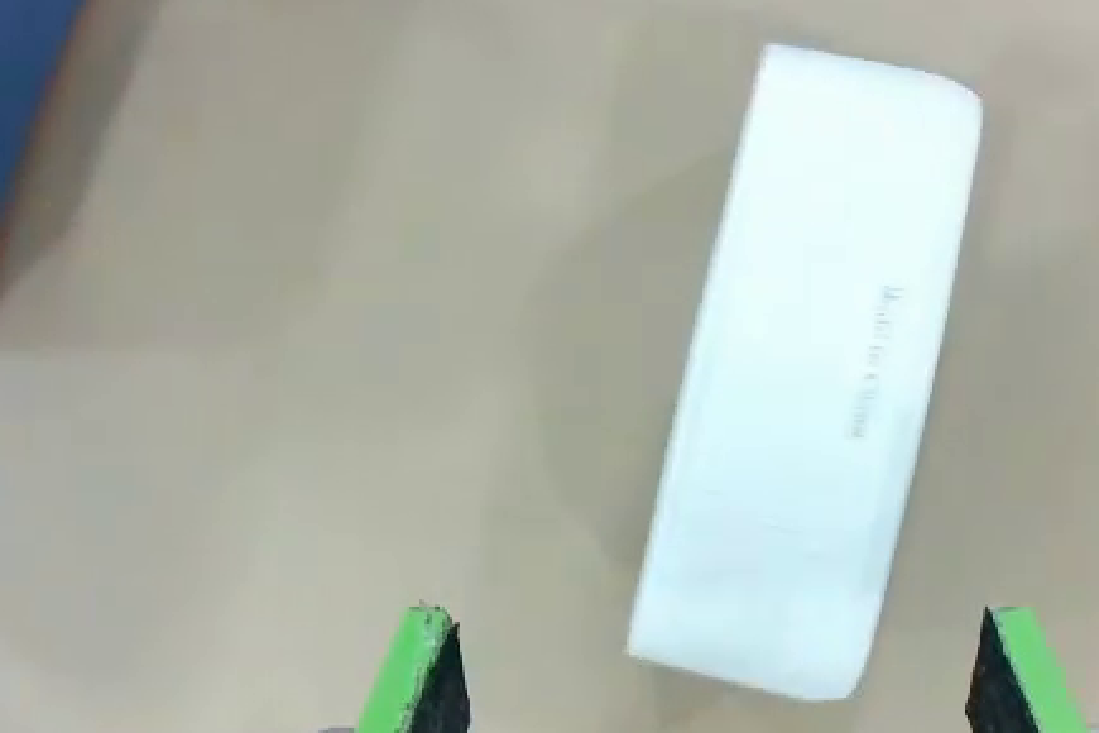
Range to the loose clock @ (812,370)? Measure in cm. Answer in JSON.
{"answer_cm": 17.6}
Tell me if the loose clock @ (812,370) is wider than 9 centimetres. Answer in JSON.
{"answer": false}
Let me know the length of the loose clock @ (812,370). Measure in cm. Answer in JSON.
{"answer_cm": 13.2}
